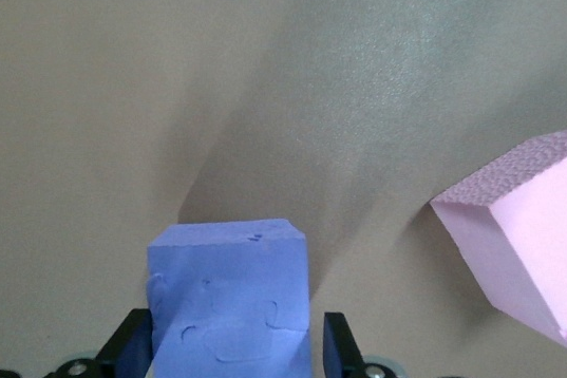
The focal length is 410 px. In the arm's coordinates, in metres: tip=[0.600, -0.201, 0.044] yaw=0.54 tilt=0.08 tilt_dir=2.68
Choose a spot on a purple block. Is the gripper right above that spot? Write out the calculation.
Purple block: pixel (227, 321)
Going straight down, the gripper lands at: (237, 341)
Offset right in the picture ≈ -0.001 m
Offset up in the picture ≈ 0.014 m
Picture right, in the arm's axes = (cos(yaw), sin(yaw)) = (cos(0.54), sin(0.54)) = (0.858, 0.514)
Picture up, in the arm's axes = (-sin(yaw), cos(yaw)) = (-0.514, 0.858)
Move = offset right × picture right + offset up × picture up = -0.001 × (0.858, 0.514) + 0.014 × (-0.514, 0.858) = (-0.008, 0.011) m
Goal = tip + move = (0.600, -0.201) + (-0.008, 0.011) = (0.592, -0.190) m
Distance to move = √((-0.008)² + 0.011²) = 0.014 m
Lined up (within 0.02 m)? 0.014 < 0.02, so yes
